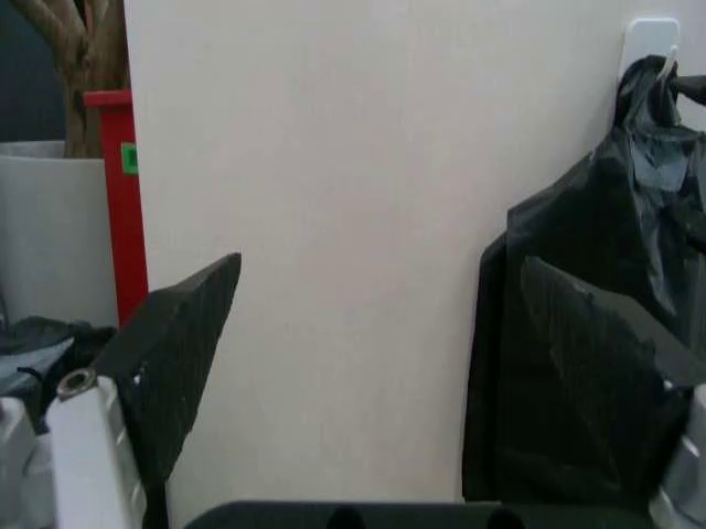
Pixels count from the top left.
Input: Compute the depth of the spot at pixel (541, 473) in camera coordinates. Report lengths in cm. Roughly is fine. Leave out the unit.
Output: 45
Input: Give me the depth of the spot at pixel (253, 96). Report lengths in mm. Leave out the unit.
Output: 443
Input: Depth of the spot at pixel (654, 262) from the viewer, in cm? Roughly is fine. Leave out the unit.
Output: 35
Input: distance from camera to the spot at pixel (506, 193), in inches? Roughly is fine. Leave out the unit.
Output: 17
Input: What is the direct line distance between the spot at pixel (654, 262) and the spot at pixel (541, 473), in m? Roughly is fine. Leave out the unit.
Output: 0.23
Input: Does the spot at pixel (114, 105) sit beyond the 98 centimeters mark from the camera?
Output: no
